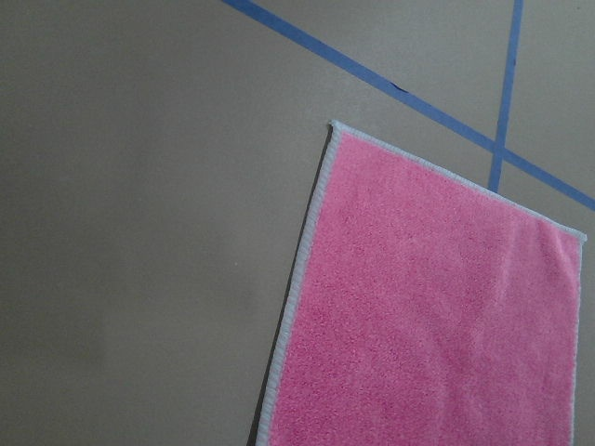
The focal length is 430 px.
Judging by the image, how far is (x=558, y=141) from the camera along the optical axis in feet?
1.173

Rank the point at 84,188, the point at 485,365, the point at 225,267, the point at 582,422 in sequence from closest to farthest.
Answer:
the point at 84,188 < the point at 225,267 < the point at 485,365 < the point at 582,422

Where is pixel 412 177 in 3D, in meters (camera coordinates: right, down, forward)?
(0.077, -0.032, 0.291)

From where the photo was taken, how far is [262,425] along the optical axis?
0.749 ft

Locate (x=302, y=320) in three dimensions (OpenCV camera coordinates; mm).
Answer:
(3, 54, 246)

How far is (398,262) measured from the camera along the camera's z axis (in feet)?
0.904

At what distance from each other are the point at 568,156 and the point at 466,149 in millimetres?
112

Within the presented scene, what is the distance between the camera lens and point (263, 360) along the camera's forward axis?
0.235m

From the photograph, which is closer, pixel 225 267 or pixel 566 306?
pixel 225 267

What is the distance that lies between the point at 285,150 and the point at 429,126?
11.4 cm

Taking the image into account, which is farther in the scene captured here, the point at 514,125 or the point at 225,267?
the point at 514,125

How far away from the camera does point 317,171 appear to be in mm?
265

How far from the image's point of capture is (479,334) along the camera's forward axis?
0.290 m

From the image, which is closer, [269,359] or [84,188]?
[84,188]

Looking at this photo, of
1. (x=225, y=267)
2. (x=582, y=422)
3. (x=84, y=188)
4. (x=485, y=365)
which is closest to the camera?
(x=84, y=188)

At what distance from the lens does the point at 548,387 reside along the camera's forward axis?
1.012 feet

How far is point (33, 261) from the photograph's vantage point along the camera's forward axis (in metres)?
0.199

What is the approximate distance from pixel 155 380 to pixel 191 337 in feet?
0.085

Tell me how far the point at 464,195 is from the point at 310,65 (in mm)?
140

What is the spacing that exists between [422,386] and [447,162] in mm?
153

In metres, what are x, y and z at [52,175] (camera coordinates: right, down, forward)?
(-0.118, -0.024, 0.207)

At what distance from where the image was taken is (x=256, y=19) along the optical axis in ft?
0.861

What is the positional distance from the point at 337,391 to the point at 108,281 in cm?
13.9
